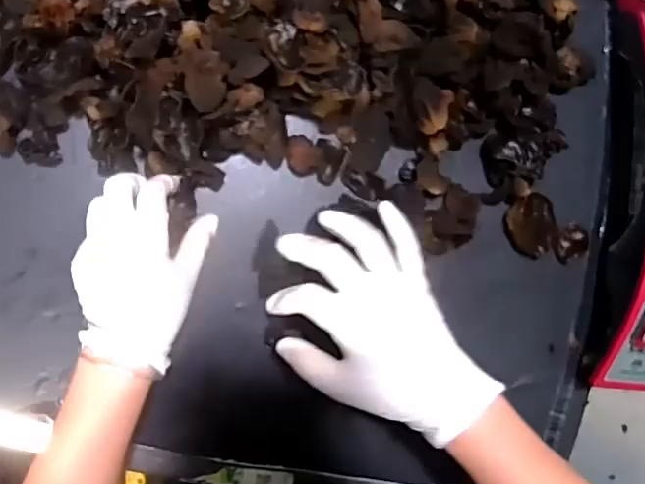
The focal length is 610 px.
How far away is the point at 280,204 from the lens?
430 millimetres

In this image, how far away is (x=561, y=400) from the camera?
0.477m

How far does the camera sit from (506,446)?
0.343 m

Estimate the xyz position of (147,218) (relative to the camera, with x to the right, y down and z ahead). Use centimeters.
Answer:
(-11.0, -1.5, 37.1)

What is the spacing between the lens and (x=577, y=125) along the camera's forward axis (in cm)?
47.9

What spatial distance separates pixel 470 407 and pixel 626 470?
10.63 inches

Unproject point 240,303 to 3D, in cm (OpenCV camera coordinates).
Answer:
(-5.8, 4.3, 42.3)

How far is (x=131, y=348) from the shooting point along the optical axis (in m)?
0.357

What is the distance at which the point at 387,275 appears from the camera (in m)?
0.374

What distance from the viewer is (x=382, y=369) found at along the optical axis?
1.161ft

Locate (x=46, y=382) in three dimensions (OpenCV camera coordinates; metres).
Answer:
(-0.206, 0.106, 0.412)

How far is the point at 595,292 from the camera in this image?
0.477 m

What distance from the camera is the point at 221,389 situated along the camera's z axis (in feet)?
1.398
